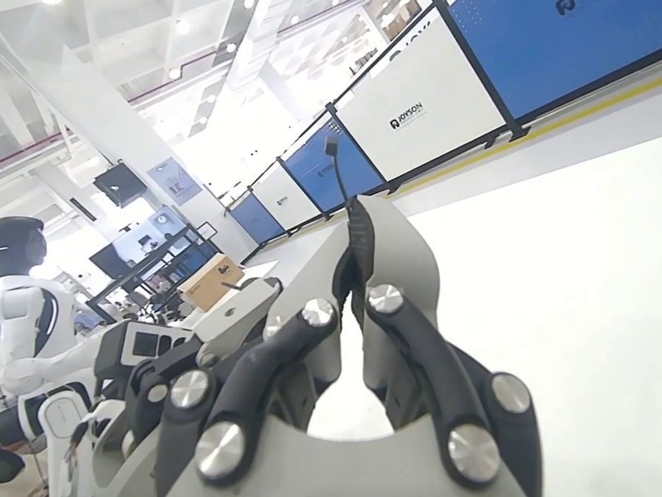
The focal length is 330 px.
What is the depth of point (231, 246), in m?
4.607
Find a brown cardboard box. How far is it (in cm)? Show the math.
Pixel: (205, 290)
Edges: (190, 301), (232, 261)
Span in the image = √((232 - 190)² + (301 - 261)²) = 58 px
Physical span ≈ 26.5 cm
Distance from the camera = focal length × physical span / span in the image = 330 × 26.5 / 58 = 150.8 cm
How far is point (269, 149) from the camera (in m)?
6.955
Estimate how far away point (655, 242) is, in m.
0.270
